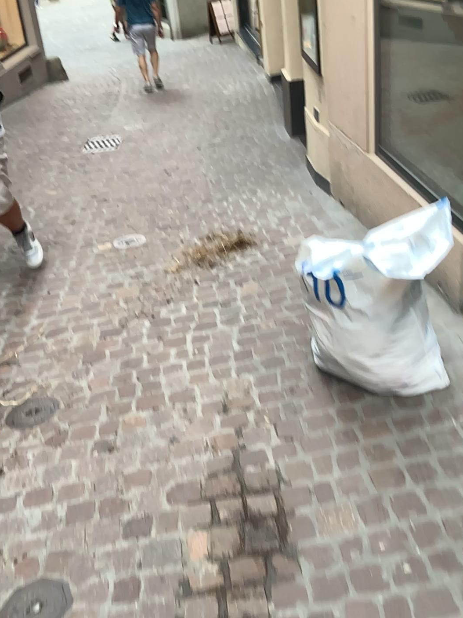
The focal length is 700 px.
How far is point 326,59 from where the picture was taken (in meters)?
3.74

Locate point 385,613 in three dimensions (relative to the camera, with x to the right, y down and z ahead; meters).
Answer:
(0.38, 0.74, 1.76)

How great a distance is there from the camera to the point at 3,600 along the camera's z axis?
6.51 feet

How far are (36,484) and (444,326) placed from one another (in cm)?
164

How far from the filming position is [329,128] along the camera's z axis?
3982mm

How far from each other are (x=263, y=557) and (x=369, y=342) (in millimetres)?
740

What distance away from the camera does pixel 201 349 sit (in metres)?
3.06

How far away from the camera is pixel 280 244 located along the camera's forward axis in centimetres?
405

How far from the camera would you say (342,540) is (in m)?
1.98

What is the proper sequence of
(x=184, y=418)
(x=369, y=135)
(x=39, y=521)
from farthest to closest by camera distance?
1. (x=369, y=135)
2. (x=184, y=418)
3. (x=39, y=521)

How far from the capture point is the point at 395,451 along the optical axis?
2.27m

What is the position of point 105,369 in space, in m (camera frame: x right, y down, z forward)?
(-0.54, 0.26, 3.04)

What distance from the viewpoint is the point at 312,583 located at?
1.86 metres

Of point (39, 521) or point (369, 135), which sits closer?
point (39, 521)

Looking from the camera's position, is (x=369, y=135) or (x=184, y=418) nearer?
(x=184, y=418)

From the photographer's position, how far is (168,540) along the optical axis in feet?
6.81

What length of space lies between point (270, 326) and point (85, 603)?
1520 millimetres

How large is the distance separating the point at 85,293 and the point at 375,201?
5.42ft

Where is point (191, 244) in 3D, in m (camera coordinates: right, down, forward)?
(-0.24, -0.39, 4.26)

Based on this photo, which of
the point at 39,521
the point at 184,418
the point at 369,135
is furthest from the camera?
the point at 369,135

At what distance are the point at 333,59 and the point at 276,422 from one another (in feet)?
6.99

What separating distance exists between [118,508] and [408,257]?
118 cm

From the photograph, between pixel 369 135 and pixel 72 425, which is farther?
pixel 369 135
